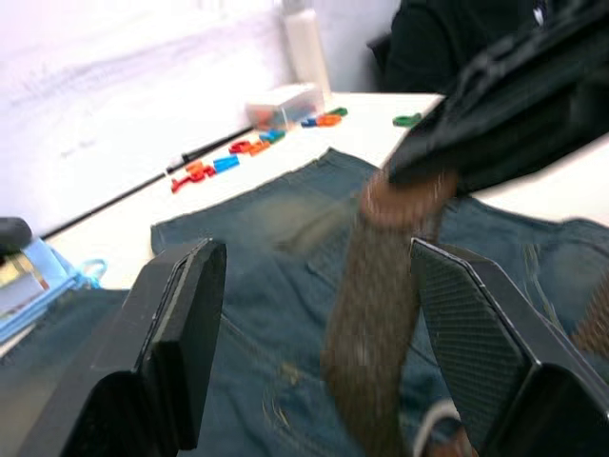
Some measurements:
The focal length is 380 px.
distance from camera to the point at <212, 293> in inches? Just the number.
3.2

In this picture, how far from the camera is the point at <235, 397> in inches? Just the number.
9.6

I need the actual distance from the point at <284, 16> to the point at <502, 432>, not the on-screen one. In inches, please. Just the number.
31.1

